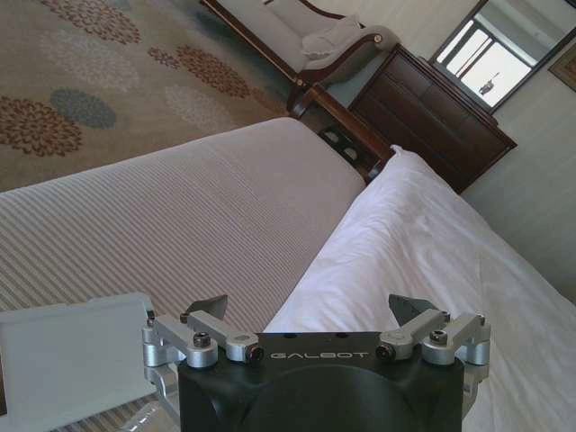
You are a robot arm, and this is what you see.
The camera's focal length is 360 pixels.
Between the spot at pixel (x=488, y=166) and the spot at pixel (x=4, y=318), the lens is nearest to the spot at pixel (x=4, y=318).
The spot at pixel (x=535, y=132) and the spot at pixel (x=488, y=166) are 0.6 m apart.
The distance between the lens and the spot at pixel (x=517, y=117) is 2.9 m.
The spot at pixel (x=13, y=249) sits 0.5 m from the camera.
